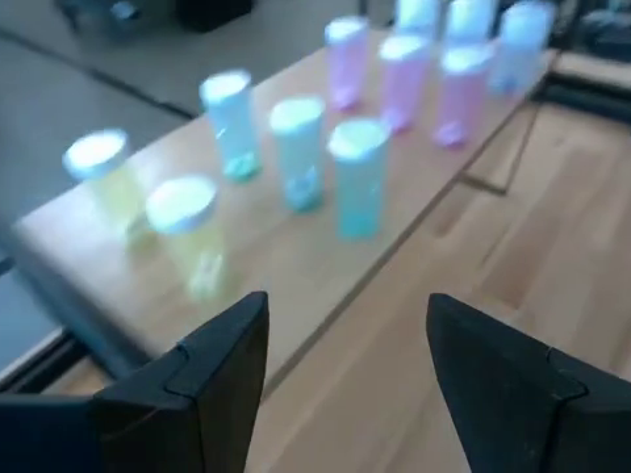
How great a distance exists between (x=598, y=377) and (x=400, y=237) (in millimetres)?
179

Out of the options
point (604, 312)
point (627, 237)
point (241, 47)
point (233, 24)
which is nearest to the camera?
point (604, 312)

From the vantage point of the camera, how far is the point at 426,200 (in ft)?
0.850

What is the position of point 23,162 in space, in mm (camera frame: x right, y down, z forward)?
(-1373, -349, 1987)

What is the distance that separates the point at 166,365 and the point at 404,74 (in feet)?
0.848

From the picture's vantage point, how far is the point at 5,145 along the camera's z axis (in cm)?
209.7

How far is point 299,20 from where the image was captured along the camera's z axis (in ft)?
10.064

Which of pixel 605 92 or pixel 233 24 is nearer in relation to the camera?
pixel 605 92

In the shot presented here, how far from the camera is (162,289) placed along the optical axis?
22.5 cm

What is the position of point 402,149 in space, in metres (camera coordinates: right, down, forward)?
(0.061, -0.061, 0.298)

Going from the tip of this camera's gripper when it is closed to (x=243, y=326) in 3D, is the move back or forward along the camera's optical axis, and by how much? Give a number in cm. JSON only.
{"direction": "back", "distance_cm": 2.7}

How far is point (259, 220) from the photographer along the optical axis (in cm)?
25.4

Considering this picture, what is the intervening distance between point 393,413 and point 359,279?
0.150m

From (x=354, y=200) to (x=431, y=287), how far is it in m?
0.206

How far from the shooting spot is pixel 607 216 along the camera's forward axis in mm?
441

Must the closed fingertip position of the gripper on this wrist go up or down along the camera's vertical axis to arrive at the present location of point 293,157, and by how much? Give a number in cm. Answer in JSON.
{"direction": "up", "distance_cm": 6.2}

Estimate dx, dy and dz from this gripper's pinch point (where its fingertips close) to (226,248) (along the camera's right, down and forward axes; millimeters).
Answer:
(-60, -13, 131)

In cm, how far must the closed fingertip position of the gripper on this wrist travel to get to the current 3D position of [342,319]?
26.8

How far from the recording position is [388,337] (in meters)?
0.358

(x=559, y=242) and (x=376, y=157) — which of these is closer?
(x=376, y=157)

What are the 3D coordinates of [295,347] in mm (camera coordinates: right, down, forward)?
(-9, 51, 194)

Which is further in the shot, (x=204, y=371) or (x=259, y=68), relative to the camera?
(x=259, y=68)

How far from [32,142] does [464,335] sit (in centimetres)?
252.5

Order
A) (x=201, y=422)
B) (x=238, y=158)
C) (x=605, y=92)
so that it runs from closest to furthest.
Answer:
(x=201, y=422), (x=238, y=158), (x=605, y=92)

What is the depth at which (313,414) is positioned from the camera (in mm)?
318

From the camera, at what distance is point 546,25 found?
1.042 ft

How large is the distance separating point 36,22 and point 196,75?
176.0cm
